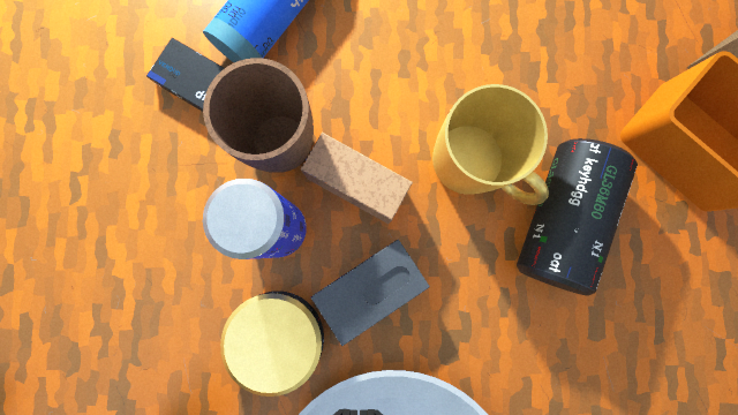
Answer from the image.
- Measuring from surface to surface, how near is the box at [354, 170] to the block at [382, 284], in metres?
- approx. 0.016 m
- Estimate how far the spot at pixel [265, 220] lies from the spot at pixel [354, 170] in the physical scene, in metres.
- approx. 0.109 m
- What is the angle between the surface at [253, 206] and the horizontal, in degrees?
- approx. 0°
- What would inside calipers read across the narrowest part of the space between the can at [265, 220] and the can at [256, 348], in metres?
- approx. 0.030 m
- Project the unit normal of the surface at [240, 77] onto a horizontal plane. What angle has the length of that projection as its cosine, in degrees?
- approx. 1°
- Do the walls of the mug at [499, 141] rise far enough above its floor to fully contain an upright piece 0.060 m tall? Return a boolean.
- true
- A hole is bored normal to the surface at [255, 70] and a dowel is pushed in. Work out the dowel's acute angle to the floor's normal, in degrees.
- approx. 89°
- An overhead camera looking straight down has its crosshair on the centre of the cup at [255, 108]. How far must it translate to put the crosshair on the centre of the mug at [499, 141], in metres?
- approx. 0.177 m
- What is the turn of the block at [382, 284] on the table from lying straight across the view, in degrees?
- approx. 33°
